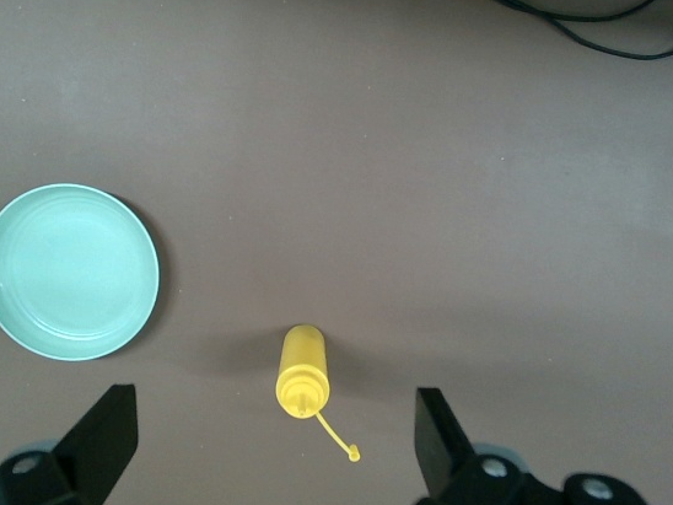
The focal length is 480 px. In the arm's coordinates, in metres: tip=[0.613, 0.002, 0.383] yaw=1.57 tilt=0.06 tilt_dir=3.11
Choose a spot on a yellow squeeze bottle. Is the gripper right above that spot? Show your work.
Yellow squeeze bottle: at (303, 385)
Going straight down, the gripper lands at: (298, 258)
Offset right in the image ≈ 0.006 m
Offset up in the image ≈ -0.092 m
Image right, in the arm's axes = (cos(yaw), sin(yaw)) = (cos(1.57), sin(1.57)) = (0.001, 1.000)
Image up, in the arm's axes = (-sin(yaw), cos(yaw)) = (-1.000, 0.001)
Move = offset right × image right + offset up × image up = 0.006 × (0.001, 1.000) + (-0.092) × (-1.000, 0.001) = (0.092, 0.006) m
Target = tip + move = (0.613, 0.002) + (0.092, 0.006) = (0.705, 0.008) m
Length of the move = √(0.092² + 0.006²) = 0.092 m
Lined up (within 0.02 m)? 0.092 ≥ 0.02, so no
